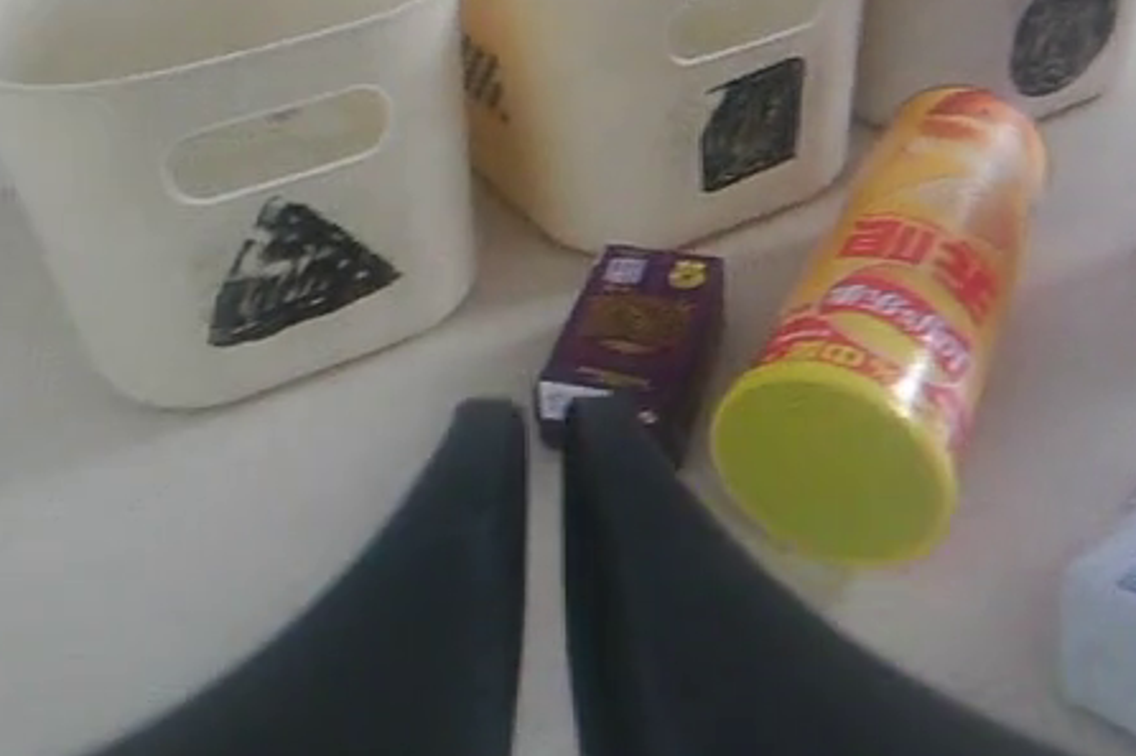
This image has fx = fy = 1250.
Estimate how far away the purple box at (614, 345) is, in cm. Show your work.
Real span ≈ 5.3 cm
Endpoints: (563, 329), (708, 377)
Span in the image = √((708 − 563)² + (377 − 329)²) = 153 px
Depth = focal length × real span ÷ span in the image = 1250 × 5.3 ÷ 153 = 43.3 cm
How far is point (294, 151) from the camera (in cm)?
44.1
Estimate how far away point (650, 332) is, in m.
0.436
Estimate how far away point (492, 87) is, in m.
0.524
